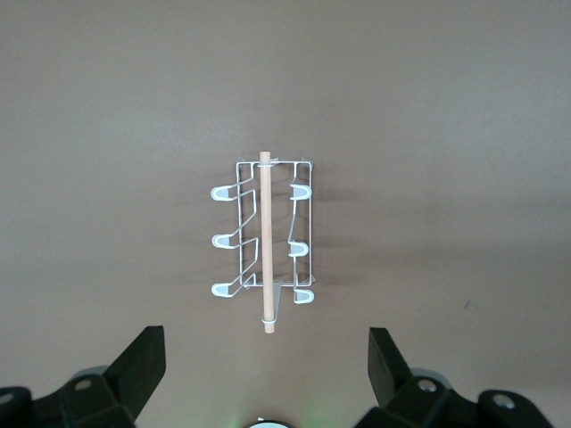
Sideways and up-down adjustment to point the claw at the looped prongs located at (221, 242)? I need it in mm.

83 millimeters to the left, then 0 millimeters up

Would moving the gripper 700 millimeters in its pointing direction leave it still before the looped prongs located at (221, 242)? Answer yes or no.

no

